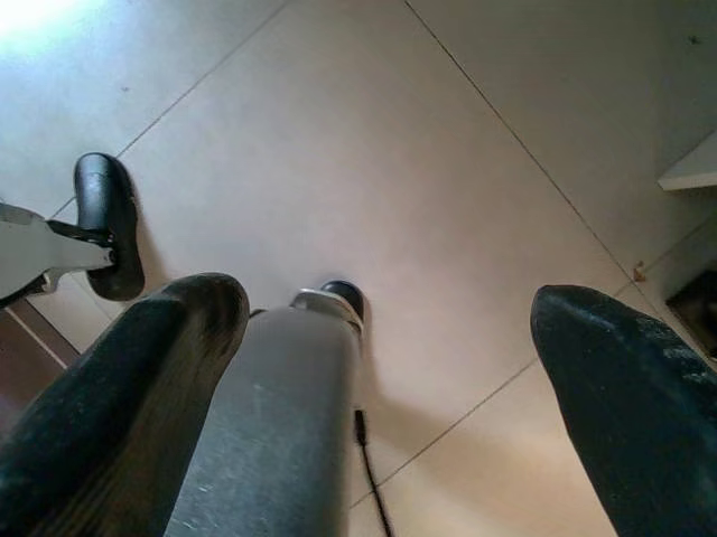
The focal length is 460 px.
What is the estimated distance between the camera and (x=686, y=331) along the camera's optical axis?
0.60 meters

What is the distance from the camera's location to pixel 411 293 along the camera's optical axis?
1.982 ft

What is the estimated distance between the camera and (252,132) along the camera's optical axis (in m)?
0.58

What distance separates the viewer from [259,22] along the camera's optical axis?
1.832ft

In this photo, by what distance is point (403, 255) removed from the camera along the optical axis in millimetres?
596

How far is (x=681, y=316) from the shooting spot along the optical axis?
23.14 inches

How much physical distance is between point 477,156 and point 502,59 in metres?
0.12

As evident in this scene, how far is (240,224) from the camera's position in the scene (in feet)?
1.96

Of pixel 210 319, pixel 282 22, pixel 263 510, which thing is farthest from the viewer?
pixel 282 22

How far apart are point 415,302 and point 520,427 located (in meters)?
0.23

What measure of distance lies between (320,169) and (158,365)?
0.54 metres

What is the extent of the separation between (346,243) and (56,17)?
0.46 meters

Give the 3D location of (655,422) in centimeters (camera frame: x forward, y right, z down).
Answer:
(6.2, 4.1, 2.2)

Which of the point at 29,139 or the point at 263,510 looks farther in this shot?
the point at 29,139

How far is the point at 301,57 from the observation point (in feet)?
1.84

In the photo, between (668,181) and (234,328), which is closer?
(234,328)

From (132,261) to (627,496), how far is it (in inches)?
24.53

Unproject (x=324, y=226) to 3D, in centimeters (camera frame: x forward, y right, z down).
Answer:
(59.4, -4.5, -4.8)

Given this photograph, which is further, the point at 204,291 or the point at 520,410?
the point at 520,410

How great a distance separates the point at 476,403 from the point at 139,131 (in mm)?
575

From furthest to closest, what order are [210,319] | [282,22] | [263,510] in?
1. [282,22]
2. [263,510]
3. [210,319]

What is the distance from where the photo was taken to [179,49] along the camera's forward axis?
566 millimetres

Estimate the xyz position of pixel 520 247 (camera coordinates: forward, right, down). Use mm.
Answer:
(592, 211, -20)
